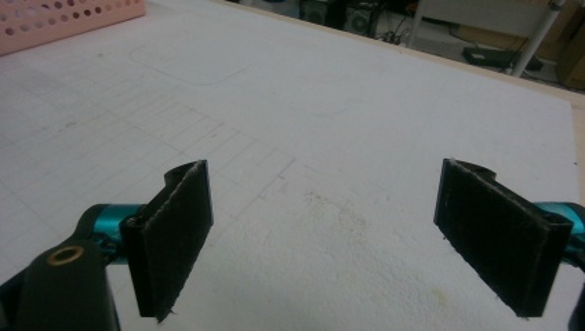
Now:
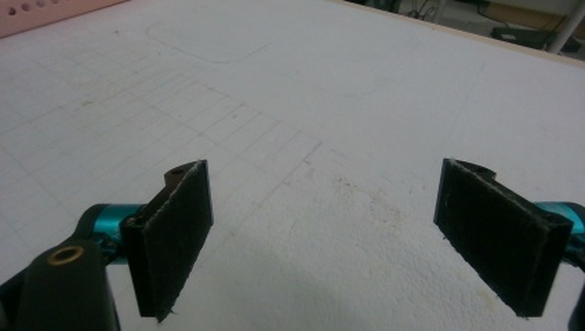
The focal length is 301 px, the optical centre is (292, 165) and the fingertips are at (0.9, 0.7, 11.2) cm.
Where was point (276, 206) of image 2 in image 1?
[252, 218]
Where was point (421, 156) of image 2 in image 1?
[386, 170]
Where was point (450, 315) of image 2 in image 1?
[408, 312]
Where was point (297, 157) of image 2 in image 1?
[272, 173]
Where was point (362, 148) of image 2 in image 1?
[332, 163]
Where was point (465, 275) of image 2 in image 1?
[422, 276]
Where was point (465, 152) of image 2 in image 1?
[426, 166]
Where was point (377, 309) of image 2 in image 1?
[343, 309]
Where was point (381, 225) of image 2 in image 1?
[348, 233]
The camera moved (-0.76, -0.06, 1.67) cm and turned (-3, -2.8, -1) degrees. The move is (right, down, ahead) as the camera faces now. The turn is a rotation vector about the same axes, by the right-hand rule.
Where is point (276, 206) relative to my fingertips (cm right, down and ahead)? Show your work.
Same point in image 1: (252, 218)
Lens distortion: small
Without the rotation = (252, 218) rotated by (3, 2.8, 1) degrees = (266, 201)
Disparity in x = 266 - 276 = -10 px
Pixels from centre = 266 - 292 = -26 px
Depth = (focal length * move right - pixels from centre * move ahead) / disparity = (301 * (-0.76) - (-26) * 1.67) / (-10) = (-228.76 - (-43.42)) / (-10) = -185.34 / (-10) = 18.5 cm
Right of the camera = (x - centre x) * depth / focal length = (276 - 292) * 18.5 / 301 = -1.0 cm
Down from the camera = (y - centre y) * depth / focal length = (206 - 165) * 18.5 / 301 = 2.5 cm
From the fingertips = (right, down, depth) - fingertips = (-1.0, 2.5, 18.5) - (0.9, 0.7, 11.2) = (-1.9, 1.8, 7.3) cm
Would closing now pinch that exact spot? no
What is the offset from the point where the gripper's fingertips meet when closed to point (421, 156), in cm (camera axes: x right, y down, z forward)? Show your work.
Same point in image 1: (386, 170)
Lens distortion: small
Without the rotation = (386, 170) rotated by (3, 2.8, 1) degrees = (402, 156)
Disparity in x = 402 - 421 = -19 px
Pixels from centre = 402 - 292 = 110 px
Depth = (focal length * move right - pixels from centre * move ahead) / disparity = (301 * (-0.76) - 110 * 1.67) / (-19) = (-228.76 - 183.7) / (-19) = -412.46 / (-19) = 21.7 cm
Right of the camera = (x - centre x) * depth / focal length = (421 - 292) * 21.7 / 301 = 9.3 cm
Down from the camera = (y - centre y) * depth / focal length = (156 - 165) * 21.7 / 301 = -0.6 cm
From the fingertips = (right, down, depth) - fingertips = (9.3, -0.6, 21.7) - (0.9, 0.7, 11.2) = (8.4, -1.3, 10.5) cm
Would closing now pinch that exact spot? no
